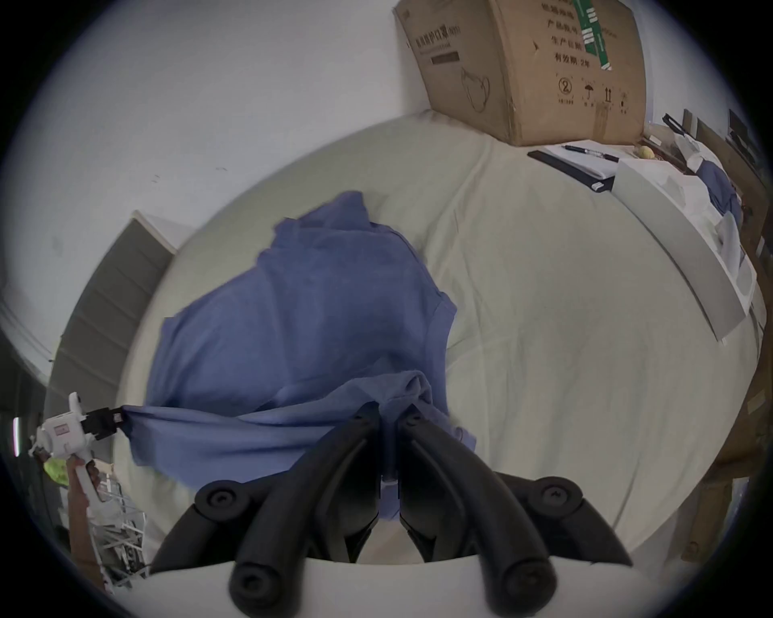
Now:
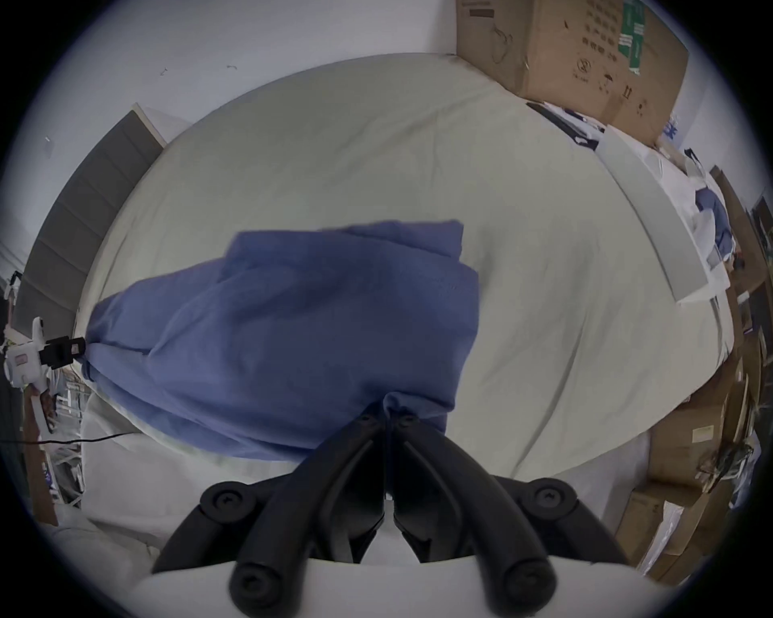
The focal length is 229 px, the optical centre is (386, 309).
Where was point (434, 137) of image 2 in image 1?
[465, 255]
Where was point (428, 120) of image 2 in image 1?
[449, 227]
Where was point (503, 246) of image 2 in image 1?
[570, 402]
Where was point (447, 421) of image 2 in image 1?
hidden
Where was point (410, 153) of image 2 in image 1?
[447, 292]
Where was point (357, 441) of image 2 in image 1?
on the gripper
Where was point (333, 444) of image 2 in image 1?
on the gripper
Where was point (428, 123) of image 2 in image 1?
[451, 232]
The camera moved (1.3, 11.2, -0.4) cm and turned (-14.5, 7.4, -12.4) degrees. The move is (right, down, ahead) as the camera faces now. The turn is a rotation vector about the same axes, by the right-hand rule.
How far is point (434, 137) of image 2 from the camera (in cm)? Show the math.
In image 1: (465, 255)
Lens distortion: too large to triangulate
Depth by eye ≈ 22.6 cm
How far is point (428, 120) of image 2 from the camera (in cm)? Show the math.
In image 1: (449, 227)
Lens distortion: too large to triangulate
Depth by eye ≈ 24.1 cm
